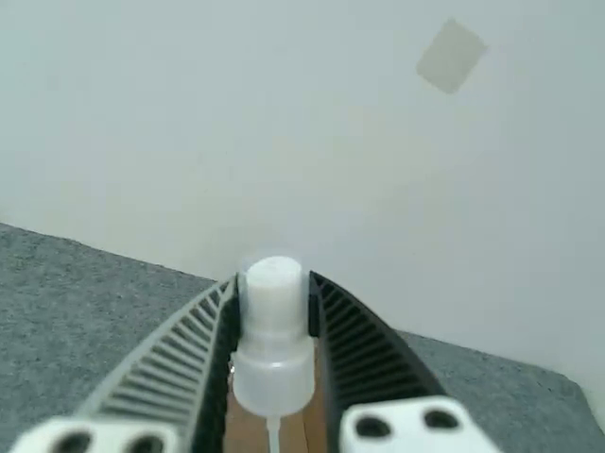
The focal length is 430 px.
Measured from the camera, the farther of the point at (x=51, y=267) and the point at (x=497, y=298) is the point at (x=497, y=298).
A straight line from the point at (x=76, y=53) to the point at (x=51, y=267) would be 0.22 m long.
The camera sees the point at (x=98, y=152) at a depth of 0.48 m.
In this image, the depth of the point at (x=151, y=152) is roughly 0.48 m.
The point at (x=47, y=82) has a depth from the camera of 0.43 m.
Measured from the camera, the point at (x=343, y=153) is 0.49 m away.
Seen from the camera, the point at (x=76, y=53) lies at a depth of 0.42 m.
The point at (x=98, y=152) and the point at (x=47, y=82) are 0.08 m apart.
